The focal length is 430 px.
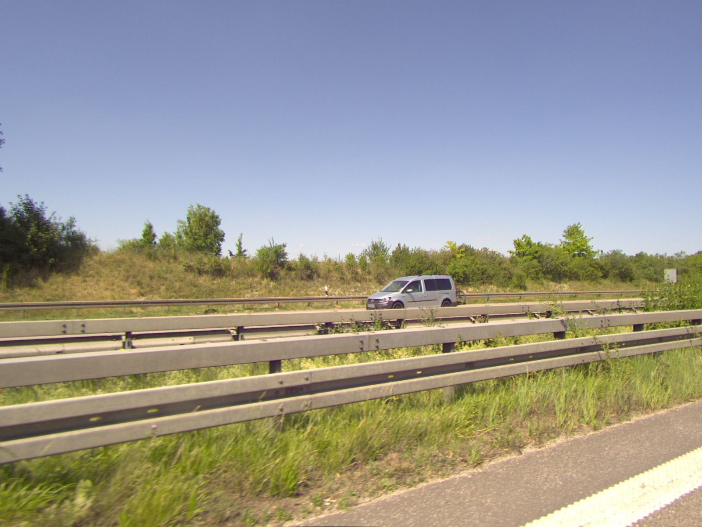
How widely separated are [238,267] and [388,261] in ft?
51.6

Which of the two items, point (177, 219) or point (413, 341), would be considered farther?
point (177, 219)

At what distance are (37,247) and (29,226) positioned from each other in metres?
1.10

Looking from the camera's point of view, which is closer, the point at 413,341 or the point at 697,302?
the point at 413,341

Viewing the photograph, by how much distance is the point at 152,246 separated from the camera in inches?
1139

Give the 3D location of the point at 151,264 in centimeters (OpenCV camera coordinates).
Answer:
(-1312, 7, 2784)

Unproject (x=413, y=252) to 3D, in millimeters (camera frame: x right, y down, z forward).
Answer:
(6085, -997, 42120)

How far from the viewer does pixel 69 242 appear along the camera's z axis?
87.1 ft

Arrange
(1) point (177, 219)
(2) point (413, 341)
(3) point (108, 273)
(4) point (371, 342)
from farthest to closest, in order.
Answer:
(1) point (177, 219) > (3) point (108, 273) > (2) point (413, 341) > (4) point (371, 342)

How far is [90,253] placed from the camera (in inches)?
1022

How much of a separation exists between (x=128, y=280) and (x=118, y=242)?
509cm

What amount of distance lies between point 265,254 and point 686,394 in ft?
97.9

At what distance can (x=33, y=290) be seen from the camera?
69.8ft

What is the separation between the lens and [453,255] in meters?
45.8

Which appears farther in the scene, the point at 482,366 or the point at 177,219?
the point at 177,219

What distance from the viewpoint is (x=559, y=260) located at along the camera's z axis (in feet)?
178

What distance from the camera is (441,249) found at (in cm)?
4596

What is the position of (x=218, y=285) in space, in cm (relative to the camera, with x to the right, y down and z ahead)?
(-909, 145, 2924)

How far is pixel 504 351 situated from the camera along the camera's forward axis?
15.7 ft

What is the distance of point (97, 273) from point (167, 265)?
4575 mm

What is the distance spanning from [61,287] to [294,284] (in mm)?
15184

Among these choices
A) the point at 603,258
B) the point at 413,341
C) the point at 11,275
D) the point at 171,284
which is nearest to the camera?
the point at 413,341

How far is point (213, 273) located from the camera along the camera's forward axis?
3036 centimetres
